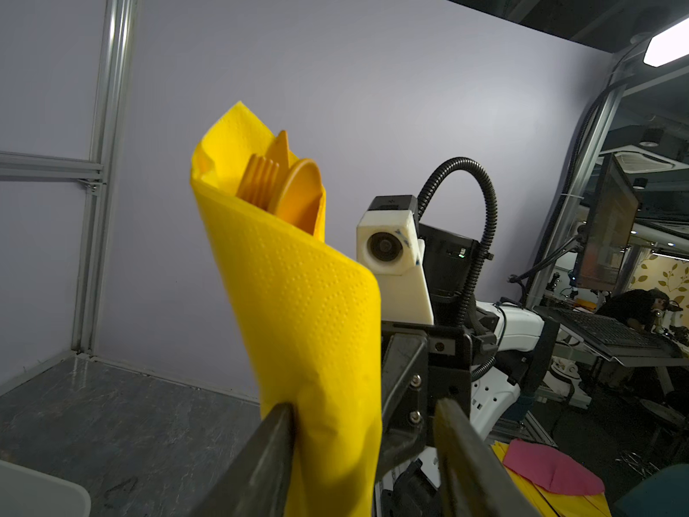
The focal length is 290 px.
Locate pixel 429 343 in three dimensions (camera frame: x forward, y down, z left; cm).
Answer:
(18.8, 5.2, -5.6)

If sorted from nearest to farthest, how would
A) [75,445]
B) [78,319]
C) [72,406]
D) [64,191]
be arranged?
[75,445]
[72,406]
[64,191]
[78,319]

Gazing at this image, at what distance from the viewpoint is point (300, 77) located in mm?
629

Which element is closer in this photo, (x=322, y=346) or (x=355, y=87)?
(x=322, y=346)

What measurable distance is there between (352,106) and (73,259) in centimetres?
69.8

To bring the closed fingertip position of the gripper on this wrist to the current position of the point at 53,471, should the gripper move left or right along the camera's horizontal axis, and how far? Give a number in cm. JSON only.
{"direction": "left", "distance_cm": 44.4}

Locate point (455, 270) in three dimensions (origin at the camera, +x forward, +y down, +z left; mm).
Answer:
(245, 10, -96)

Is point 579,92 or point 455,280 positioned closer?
point 455,280

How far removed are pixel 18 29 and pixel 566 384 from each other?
1744 millimetres

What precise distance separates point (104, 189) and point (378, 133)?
618mm

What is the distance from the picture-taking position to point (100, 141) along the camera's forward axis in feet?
2.116

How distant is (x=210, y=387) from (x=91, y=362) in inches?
10.29

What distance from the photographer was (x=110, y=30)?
1.972 feet

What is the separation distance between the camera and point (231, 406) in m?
0.672

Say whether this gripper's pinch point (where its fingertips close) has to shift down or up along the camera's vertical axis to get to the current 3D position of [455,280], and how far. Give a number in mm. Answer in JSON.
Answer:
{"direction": "up", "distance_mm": 32}

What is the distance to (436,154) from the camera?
2.116 feet

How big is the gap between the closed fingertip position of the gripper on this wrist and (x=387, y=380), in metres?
0.058

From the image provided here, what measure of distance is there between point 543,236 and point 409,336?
2.167 ft

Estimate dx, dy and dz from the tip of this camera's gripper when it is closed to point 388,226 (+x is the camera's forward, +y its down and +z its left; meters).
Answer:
(0.067, -0.066, -0.021)

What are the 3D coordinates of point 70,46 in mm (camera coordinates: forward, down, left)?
(553, -361, 499)

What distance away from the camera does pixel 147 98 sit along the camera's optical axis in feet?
2.128

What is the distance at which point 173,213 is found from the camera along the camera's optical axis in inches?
27.25

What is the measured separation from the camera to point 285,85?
2.078ft

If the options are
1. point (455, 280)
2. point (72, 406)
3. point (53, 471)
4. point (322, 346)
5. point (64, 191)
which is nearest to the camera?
point (322, 346)

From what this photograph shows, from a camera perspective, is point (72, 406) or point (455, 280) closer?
point (455, 280)

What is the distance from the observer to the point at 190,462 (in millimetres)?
530

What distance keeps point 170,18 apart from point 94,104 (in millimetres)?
228
